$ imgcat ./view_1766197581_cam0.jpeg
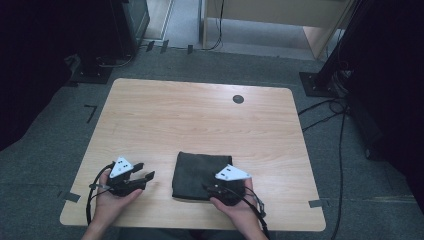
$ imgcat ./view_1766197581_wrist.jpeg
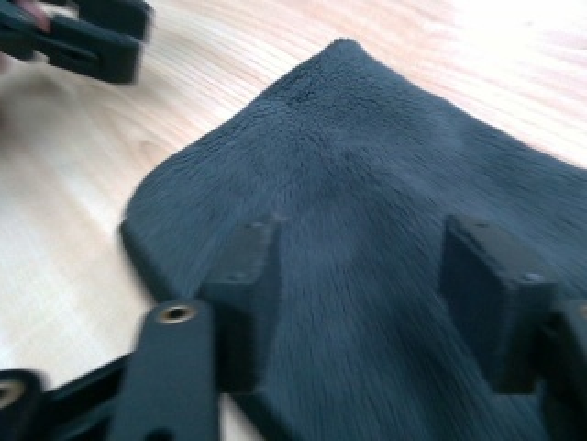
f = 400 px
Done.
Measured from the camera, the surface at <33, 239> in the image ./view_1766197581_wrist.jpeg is 0.211 meters away.
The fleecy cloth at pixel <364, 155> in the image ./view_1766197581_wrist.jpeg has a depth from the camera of 0.189 meters.
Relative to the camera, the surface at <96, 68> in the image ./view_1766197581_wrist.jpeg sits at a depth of 0.215 meters.
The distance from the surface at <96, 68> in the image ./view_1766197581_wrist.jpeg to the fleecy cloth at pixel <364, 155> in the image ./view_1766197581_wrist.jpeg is 0.146 meters.
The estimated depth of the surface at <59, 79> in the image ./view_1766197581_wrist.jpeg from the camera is 0.293 meters.
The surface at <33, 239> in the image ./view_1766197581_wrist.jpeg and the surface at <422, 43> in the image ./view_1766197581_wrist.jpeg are 0.248 meters apart.
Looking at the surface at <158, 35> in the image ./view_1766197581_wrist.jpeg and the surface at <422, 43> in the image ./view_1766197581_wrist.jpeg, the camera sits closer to the surface at <422, 43> in the image ./view_1766197581_wrist.jpeg.
